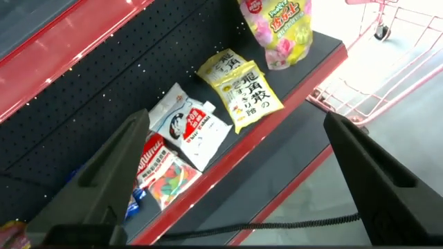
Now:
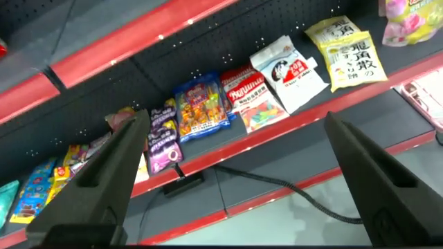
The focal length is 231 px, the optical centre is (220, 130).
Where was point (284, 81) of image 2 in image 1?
[184, 137]
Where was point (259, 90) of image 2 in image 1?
[161, 155]
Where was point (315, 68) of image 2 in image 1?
[213, 112]
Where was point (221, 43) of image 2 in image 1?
[105, 113]
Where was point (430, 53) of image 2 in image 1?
[312, 69]
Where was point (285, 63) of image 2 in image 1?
[181, 115]
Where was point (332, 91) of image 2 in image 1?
[237, 132]
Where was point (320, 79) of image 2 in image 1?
[222, 123]
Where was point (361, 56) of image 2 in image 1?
[253, 88]
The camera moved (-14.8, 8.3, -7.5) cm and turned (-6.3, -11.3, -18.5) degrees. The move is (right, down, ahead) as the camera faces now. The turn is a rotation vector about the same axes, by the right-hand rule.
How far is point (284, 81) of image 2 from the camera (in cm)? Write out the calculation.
In image 1: (184, 137)
Lens distortion: small
Corrected for the turn = (184, 137) rotated by (6.3, 11.3, 18.5) degrees = (233, 108)
Shift in x = 233 - 284 = -51 px
Pixels from centre = 233 - 220 = 13 px
Depth = (focal length * move right - pixels from centre * move ahead) / shift = (231 * (-14.8) - 13 * (-7.5)) / (-51) = (-3418.8 - (-97.5)) / (-51) = -3321.3 / (-51) = 65.1 cm
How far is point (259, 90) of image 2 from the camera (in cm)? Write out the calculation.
In image 1: (161, 155)
Lens distortion: small
Corrected for the turn = (161, 155) rotated by (6.3, 11.3, 18.5) degrees = (206, 117)
Shift in x = 206 - 259 = -53 px
Pixels from centre = 206 - 220 = -14 px
Depth = (focal length * move right - pixels from centre * move ahead) / shift = (231 * (-14.8) - (-14) * (-7.5)) / (-53) = (-3418.8 - 105) / (-53) = -3523.8 / (-53) = 66.5 cm
